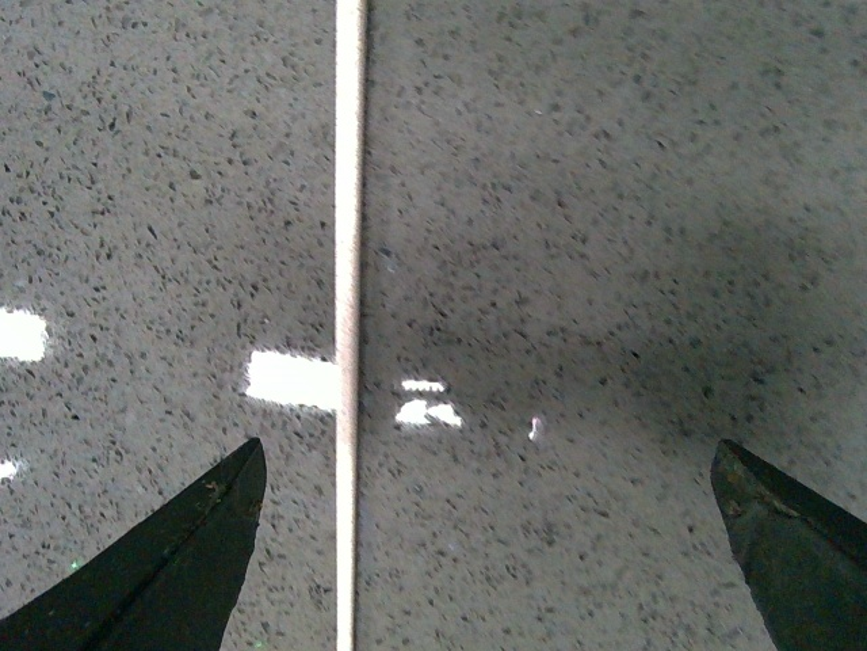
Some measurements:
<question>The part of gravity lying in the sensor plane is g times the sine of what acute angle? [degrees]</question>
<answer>10 deg.</answer>
